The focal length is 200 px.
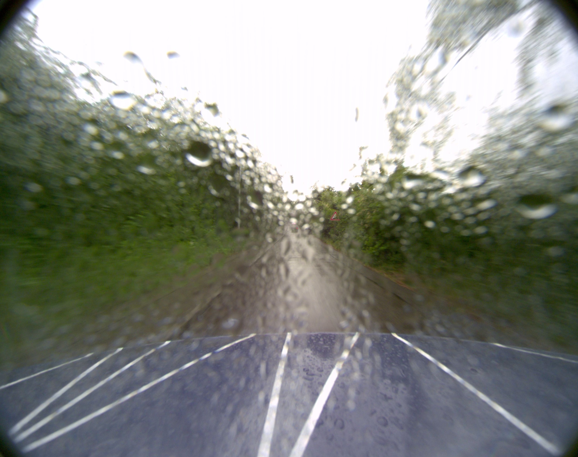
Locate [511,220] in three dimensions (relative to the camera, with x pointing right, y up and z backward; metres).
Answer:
(3.53, 0.16, -3.23)

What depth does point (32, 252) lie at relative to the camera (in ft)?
11.9

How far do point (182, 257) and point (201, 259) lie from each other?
59 cm

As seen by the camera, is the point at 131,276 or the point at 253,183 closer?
the point at 131,276

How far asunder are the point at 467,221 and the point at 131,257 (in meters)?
7.65

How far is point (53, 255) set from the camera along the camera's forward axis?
155 inches

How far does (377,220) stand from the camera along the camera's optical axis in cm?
665

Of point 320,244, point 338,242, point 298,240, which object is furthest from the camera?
point 298,240

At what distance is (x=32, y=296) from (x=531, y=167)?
25.0ft

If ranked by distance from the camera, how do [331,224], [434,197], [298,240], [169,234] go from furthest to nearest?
[298,240] → [331,224] → [169,234] → [434,197]

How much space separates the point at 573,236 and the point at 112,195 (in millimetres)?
8862

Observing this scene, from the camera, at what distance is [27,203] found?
3.23 metres

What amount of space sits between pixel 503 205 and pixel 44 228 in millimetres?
8063

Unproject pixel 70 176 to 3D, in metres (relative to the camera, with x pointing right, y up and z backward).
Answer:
(-3.88, 0.96, -3.59)

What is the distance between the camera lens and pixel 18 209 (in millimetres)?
3727

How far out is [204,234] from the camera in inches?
362

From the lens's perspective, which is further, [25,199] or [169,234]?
[169,234]

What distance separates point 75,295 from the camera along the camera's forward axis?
3368 mm

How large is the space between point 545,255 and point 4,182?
8183mm

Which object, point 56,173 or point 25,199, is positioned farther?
point 56,173

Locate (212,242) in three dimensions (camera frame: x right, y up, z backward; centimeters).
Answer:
(-361, -54, -946)

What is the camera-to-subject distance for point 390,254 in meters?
7.71

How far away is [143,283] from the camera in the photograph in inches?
171
